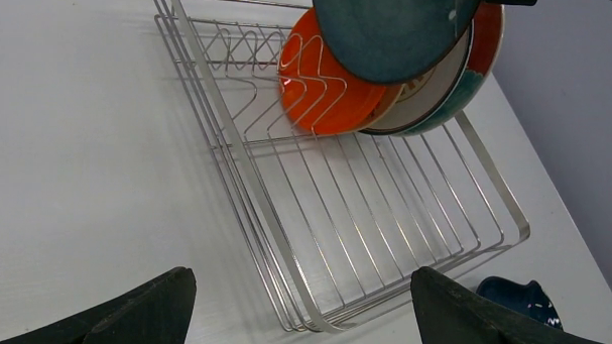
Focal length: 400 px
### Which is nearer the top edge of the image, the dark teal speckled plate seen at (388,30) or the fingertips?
The dark teal speckled plate seen at (388,30) is nearer the top of the image than the fingertips.

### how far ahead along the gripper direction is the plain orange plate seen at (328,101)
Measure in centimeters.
Close to 31.1 centimeters.

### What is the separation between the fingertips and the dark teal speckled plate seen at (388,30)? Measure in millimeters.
310 millimeters away.

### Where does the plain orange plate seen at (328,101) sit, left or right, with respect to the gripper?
Pretty sure it's right.

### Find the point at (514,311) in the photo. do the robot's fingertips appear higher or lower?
In the photo, the robot's fingertips appear higher than the point at (514,311).

